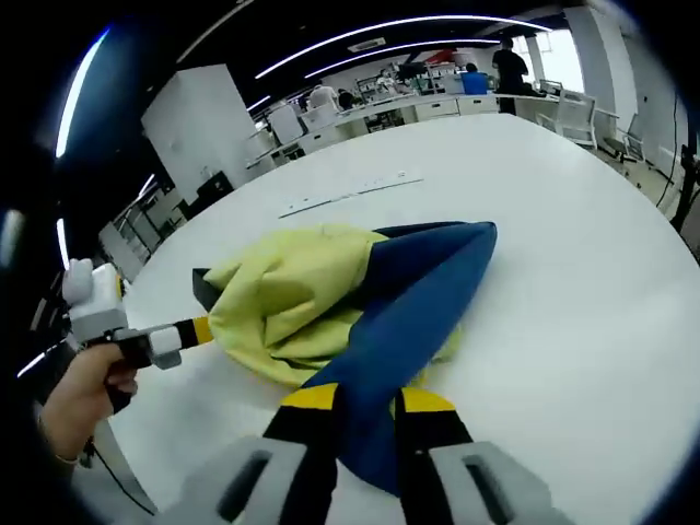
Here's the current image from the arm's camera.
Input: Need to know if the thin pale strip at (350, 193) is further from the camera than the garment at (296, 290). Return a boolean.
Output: true
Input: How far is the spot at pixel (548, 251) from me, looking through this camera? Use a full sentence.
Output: The range from the camera to the spot at pixel (548, 251) is 17 centimeters.
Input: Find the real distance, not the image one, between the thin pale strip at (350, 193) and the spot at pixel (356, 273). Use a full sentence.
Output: Measured point to point, the thin pale strip at (350, 193) and the spot at pixel (356, 273) are 28 centimeters apart.
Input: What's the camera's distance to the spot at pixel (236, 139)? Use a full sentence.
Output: Measured from the camera, the spot at pixel (236, 139) is 219 centimeters away.
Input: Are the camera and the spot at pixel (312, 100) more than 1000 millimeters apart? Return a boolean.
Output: true
